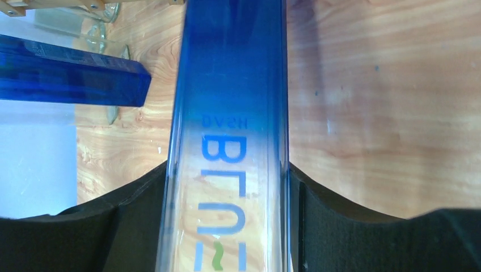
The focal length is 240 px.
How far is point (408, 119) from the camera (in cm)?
15.3
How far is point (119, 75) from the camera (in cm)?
35.2
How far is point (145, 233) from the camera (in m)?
0.097
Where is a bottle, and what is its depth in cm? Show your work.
Pixel: (230, 107)
Edges: (171, 135), (287, 137)
Size in pixels = √((287 − 171)² + (137 − 135)²) = 116 px
True size ≈ 5.8 cm
Distance from the camera = focal length × true size / size in pixels = 240 × 5.8 / 116 = 12.0 cm
